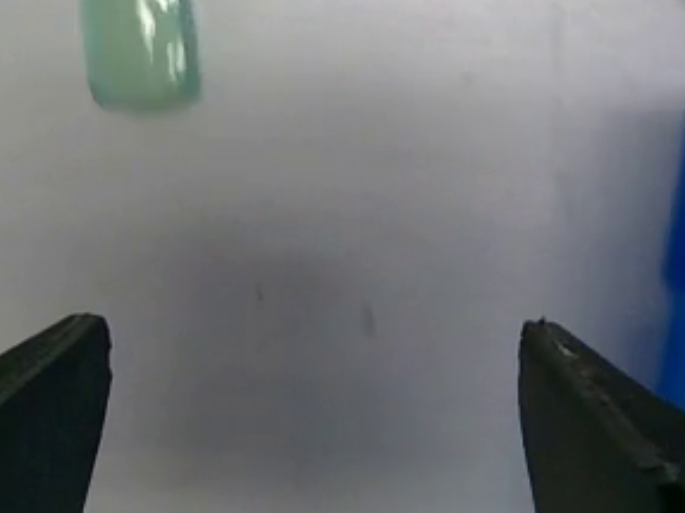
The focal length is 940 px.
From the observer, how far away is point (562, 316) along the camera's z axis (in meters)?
0.26

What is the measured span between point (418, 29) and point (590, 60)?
0.05m

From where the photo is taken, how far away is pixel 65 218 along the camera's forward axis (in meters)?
0.26

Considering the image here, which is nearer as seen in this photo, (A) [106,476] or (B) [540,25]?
(B) [540,25]

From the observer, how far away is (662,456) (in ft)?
0.29

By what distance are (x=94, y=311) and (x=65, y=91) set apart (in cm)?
6.1

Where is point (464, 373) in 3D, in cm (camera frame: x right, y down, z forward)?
(3.4, 3.3, 26.6)

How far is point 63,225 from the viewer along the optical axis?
257 mm

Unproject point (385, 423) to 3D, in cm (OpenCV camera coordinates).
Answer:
(1.2, 4.8, 27.0)

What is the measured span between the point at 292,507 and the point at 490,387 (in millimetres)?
68

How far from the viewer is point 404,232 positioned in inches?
10.09

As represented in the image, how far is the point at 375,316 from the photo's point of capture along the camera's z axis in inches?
10.33

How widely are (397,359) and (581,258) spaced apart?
58 millimetres

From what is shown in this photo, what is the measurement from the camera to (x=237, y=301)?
0.858 feet

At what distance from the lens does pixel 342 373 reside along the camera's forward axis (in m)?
0.27

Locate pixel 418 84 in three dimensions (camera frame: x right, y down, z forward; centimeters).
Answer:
(2.0, -4.5, 24.6)

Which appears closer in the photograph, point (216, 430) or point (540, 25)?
point (540, 25)

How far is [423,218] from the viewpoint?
255 mm

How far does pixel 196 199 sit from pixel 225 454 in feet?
0.25

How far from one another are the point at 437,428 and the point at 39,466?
16.7 centimetres
